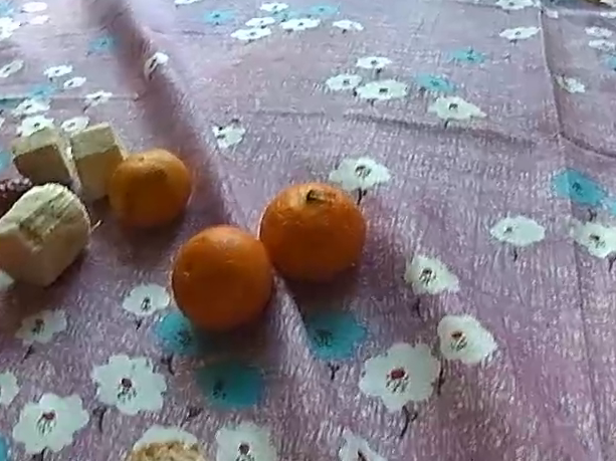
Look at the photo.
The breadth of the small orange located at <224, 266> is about 3.2cm.
